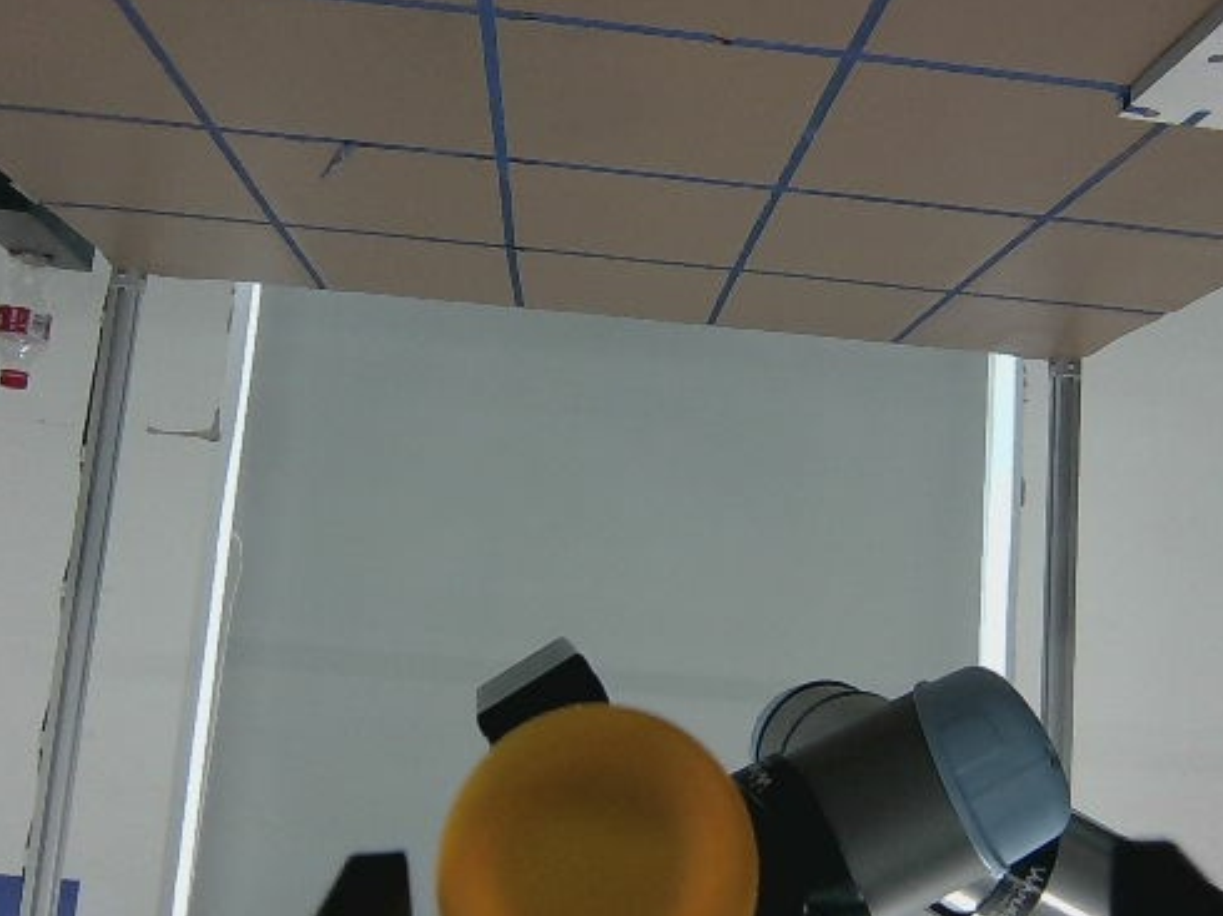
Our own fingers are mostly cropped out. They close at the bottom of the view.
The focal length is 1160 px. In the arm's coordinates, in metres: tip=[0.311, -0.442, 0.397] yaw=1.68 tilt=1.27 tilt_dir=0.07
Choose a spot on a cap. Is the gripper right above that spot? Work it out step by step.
Cap: at (600, 854)
Where the gripper would land: above the picture
Error right in the picture ~ -0.021 m
Error up in the picture ~ 0.021 m, after correcting for the viewing angle (in raw pixels, the point is below the landing spot)
Picture right, in the arm's axes = (cos(yaw), sin(yaw)) = (cos(1.68), sin(1.68)) = (-0.109, 0.994)
Picture up, in the arm's axes = (-sin(yaw), cos(yaw)) = (-0.994, -0.109)
Move = error right * picture right + error up * picture up = -0.021 * (-0.109, 0.994) + 0.021 * (-0.994, -0.109) = (-0.019, -0.023) m
New position = tip + move = (0.311, -0.442) + (-0.019, -0.023) = (0.292, -0.465) m
Distance to move = sqrt((-0.019)**2 + (-0.023)**2) = 0.030 m
Lined up (within 0.02 m)? 0.030 >= 0.02, so no
